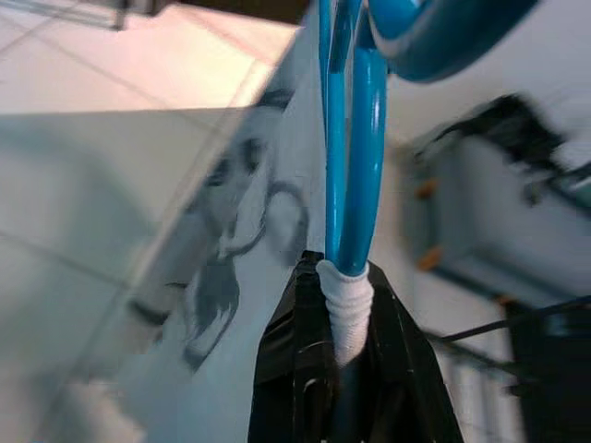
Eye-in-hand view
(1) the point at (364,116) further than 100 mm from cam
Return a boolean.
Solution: False
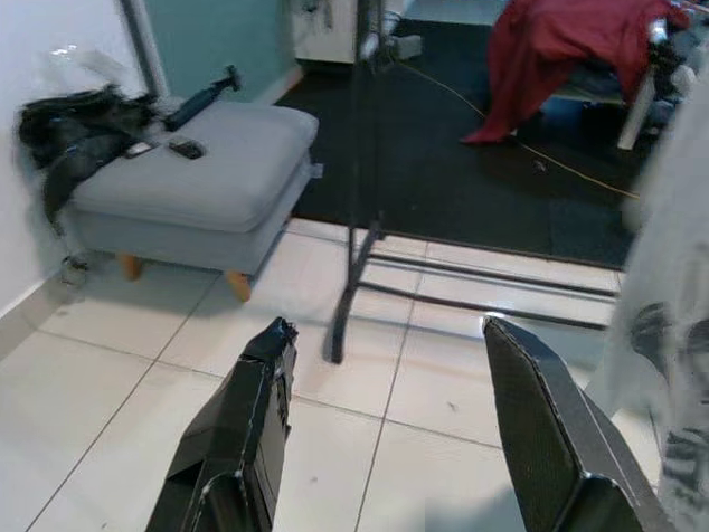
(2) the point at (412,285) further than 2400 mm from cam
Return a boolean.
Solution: False
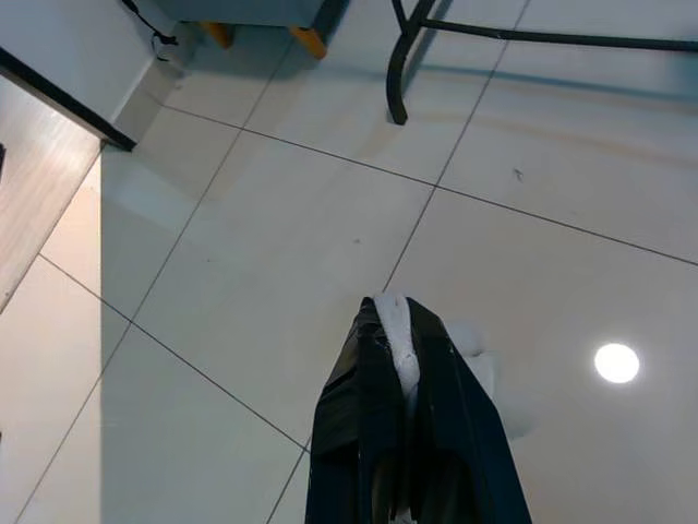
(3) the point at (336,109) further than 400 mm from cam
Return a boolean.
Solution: True
